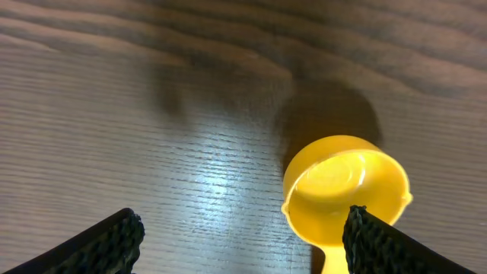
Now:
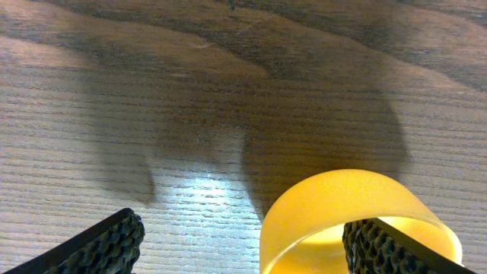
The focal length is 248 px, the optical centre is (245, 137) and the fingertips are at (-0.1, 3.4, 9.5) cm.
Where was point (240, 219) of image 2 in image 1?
[267, 176]
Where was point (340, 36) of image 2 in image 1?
[337, 56]
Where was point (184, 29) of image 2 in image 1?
[245, 46]
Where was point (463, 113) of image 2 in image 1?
[414, 107]
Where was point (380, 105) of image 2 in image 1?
[361, 99]
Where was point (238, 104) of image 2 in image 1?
[273, 95]
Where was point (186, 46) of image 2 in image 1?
[245, 56]
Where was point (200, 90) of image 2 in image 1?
[250, 84]
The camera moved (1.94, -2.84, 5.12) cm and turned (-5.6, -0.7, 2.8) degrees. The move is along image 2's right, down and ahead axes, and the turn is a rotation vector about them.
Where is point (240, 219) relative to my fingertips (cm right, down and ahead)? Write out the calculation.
In image 1: (267, 176)
Lens distortion: small
Corrected for the turn = (267, 176) rotated by (5.6, 0.7, -2.8) degrees = (271, 150)
Parallax in y = 150 - 219 = -69 px
Pixels from centre = 150 - 137 = 13 px
Depth = (focal length · move down - pixels from centre · move ahead) / parallax = (248 · (-2.84) - 13 · 5.12) / (-69) = (-704.32 - 66.56) / (-69) = -770.88 / (-69) = 11.2 cm
Right of the camera = (x - centre x) · depth / focal length = (240 - 245) · 11.2 / 248 = -0.2 cm
Down from the camera = (y - centre y) · depth / focal length = (219 - 137) · 11.2 / 248 = 3.7 cm
From the fingertips = (right, down, depth) - fingertips = (-0.2, 3.7, 11.2) - (-0.1, 3.4, 9.5) = (-0.1, 0.3, 1.7) cm
Is that point where the fingertips would close? maybe
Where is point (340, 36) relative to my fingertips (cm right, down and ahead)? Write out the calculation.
In image 1: (337, 56)
Lens distortion: small
Corrected for the turn = (337, 56) rotated by (5.6, 0.7, -2.8) degrees = (339, 23)
Parallax in y = 23 - 36 = -13 px
Pixels from centre = 23 - 137 = -114 px
Depth = (focal length · move down - pixels from centre · move ahead) / parallax = (248 · (-2.84) - (-114) · 5.12) / (-13) = (-704.32 - (-583.68)) / (-13) = -120.64 / (-13) = 9.3 cm
Right of the camera = (x - centre x) · depth / focal length = (340 - 245) · 9.3 / 248 = 3.6 cm
Down from the camera = (y - centre y) · depth / focal length = (36 - 137) · 9.3 / 248 = -3.8 cm
From the fingertips = (right, down, depth) - fingertips = (3.6, -3.8, 9.3) - (-0.1, 3.4, 9.5) = (3.7, -7.2, -0.2) cm
Is that point where the fingertips would close? no
